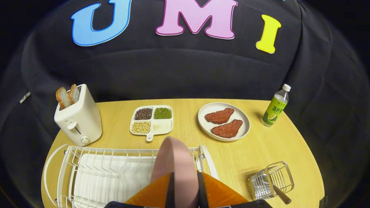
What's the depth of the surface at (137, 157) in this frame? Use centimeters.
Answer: 32.4 centimeters.
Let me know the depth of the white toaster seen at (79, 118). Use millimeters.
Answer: 285 millimeters.
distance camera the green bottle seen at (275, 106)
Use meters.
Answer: 0.402 meters.
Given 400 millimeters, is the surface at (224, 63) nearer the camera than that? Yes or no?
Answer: No.
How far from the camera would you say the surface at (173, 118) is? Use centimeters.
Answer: 46.0 centimeters.
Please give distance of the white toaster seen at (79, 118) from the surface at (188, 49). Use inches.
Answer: 19.6 inches.
